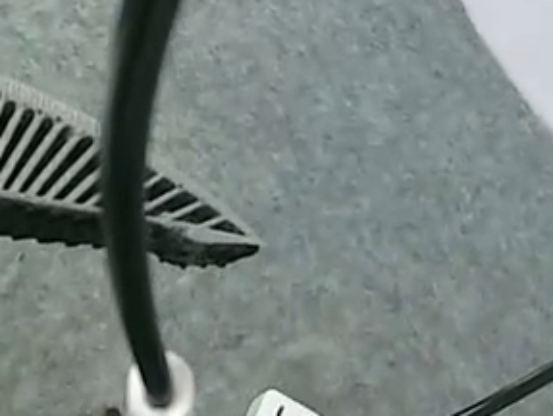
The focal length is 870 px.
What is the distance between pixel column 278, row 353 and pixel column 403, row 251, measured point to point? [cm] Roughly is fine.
10
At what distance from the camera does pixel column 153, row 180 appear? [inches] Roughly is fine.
6
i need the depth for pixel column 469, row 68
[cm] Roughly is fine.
57
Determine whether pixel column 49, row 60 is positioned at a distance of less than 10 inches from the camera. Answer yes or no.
No.
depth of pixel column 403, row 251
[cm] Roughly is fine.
47
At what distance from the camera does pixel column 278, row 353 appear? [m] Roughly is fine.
0.40
